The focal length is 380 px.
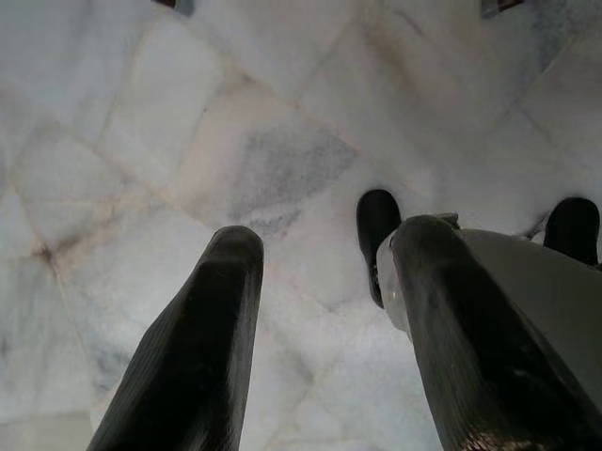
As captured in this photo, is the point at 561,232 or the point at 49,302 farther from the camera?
the point at 49,302

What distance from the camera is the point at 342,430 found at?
0.683m

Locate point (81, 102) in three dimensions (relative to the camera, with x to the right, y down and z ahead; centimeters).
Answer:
(-38.8, -21.2, 66.2)

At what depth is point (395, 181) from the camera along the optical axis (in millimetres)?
618

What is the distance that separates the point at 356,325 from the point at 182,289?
2.024 ft

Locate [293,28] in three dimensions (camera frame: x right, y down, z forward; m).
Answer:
(-0.015, -0.313, 0.608)

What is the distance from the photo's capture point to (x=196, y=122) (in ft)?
2.102

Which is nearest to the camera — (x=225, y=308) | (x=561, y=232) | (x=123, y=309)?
(x=225, y=308)

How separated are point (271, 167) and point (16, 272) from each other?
52.9 cm

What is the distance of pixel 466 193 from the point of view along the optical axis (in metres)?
0.611

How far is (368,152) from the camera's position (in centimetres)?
61.7

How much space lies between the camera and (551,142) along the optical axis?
590 millimetres

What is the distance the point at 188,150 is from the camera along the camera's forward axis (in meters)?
0.648

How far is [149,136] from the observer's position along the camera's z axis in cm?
65.3

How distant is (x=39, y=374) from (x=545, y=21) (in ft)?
3.540

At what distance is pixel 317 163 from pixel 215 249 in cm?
55.5

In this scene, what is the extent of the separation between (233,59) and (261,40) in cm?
5.4

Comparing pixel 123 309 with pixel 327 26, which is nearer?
pixel 327 26

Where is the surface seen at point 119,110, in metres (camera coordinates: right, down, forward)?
(-0.316, -0.197, 0.654)

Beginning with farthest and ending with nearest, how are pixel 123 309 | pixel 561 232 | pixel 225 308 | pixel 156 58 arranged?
pixel 123 309
pixel 156 58
pixel 561 232
pixel 225 308

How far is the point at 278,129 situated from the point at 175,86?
19.0 cm

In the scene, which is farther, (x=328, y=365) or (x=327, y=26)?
(x=328, y=365)

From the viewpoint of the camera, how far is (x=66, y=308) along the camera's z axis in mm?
715
